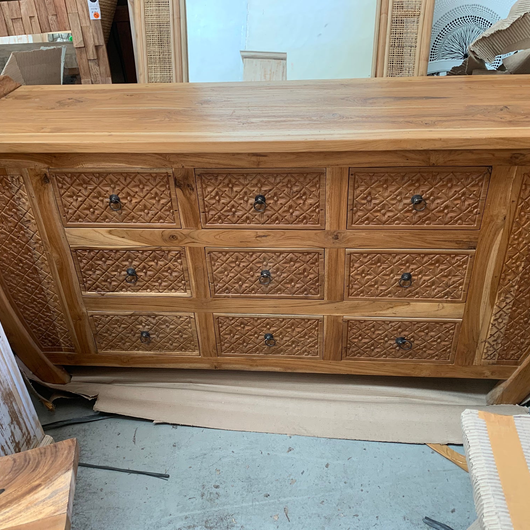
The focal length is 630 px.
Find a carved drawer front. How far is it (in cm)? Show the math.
Location: (417, 198)
Edges: (349, 201), (486, 195)
Span in pixels = √((486 − 349)² + (201 − 195)²) = 137 px
Actual span ≈ 38.2 cm
Distance = focal length × actual span / span in pixels = 630 × 38.2 / 137 = 175.7 cm
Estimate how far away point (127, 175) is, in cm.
179.2
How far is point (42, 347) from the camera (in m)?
2.149
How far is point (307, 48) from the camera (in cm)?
231.5
